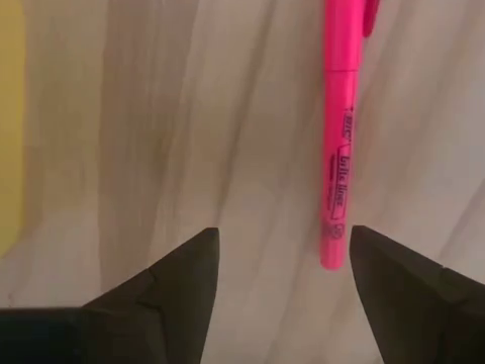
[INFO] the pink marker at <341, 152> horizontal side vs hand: right
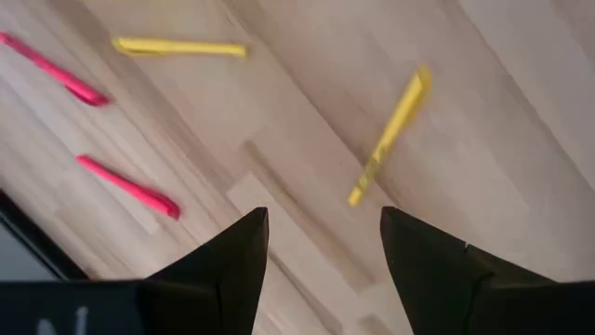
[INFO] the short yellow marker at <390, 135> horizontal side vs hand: right
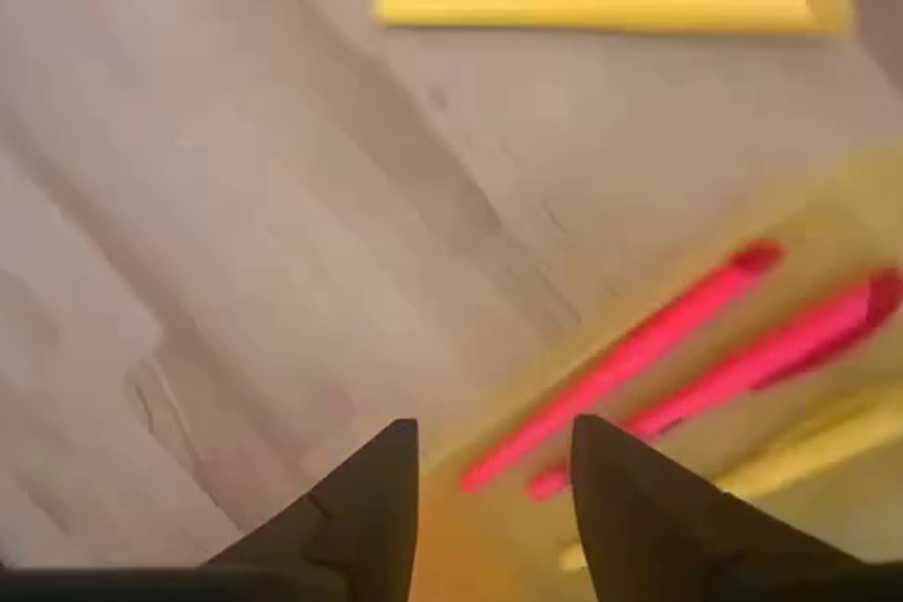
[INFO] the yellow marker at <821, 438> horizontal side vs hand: right
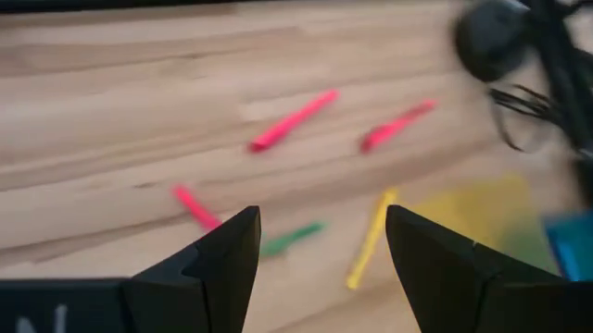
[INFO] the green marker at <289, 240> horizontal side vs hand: left
